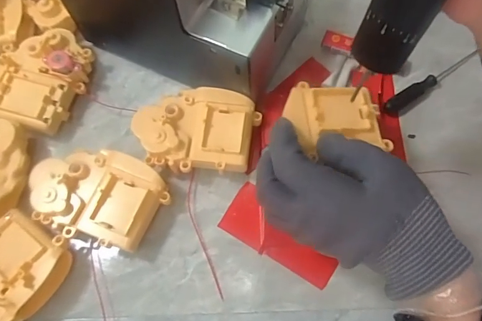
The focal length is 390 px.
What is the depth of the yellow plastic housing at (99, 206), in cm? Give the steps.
Opposite edges: (30, 172), (170, 203)
True size ≈ 11.6 cm
Apparent size = sqrt((170 - 30)^2 + (203 - 172)^2) = 143 px
Depth = focal length * true size / apparent size = 390 * 11.6 / 143 = 31.6 cm
